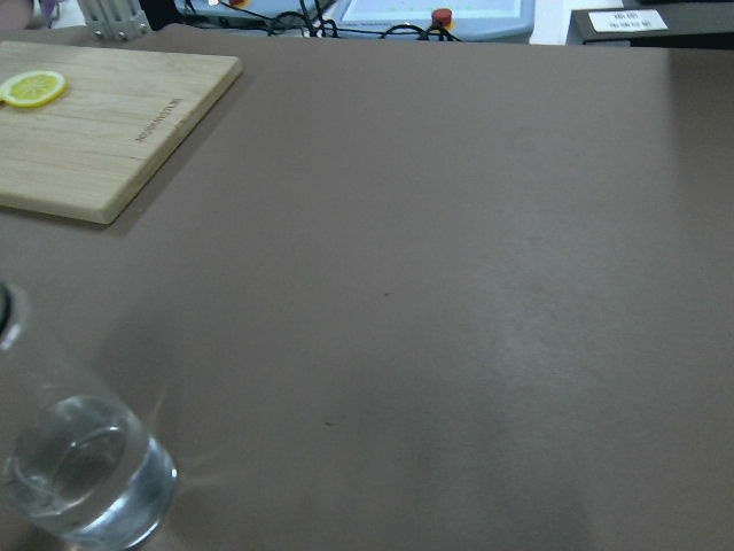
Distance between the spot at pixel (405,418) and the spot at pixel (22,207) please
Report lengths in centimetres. 37.4 centimetres
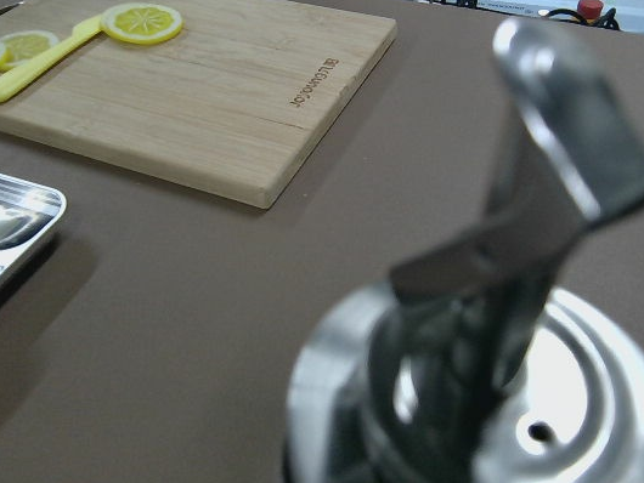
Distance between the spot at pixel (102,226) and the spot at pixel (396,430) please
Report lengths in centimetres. 21.9 centimetres
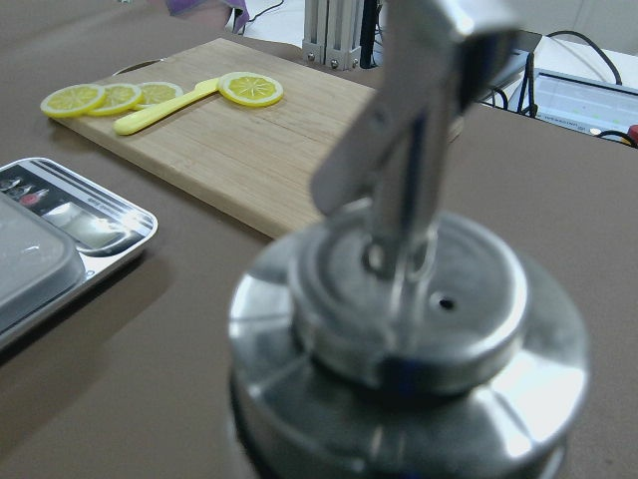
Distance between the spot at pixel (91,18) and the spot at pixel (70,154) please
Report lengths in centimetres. 37.9 centimetres
